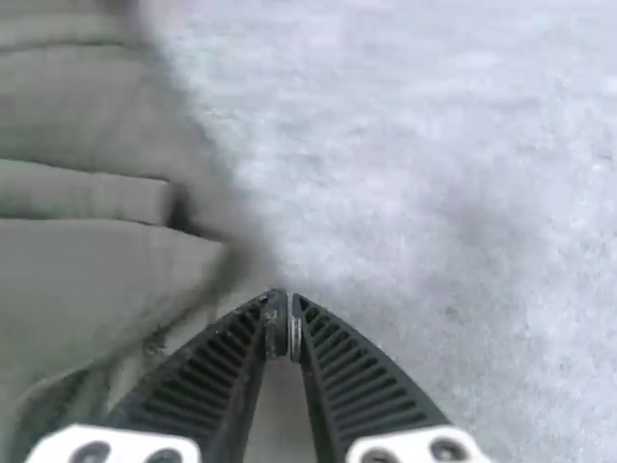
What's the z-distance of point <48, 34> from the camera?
0.123 m

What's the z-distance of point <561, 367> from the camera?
0.179 m

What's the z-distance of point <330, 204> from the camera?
0.150 m

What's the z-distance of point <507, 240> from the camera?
0.167 m

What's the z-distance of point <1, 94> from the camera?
0.122 m

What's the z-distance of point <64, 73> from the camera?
0.126 m

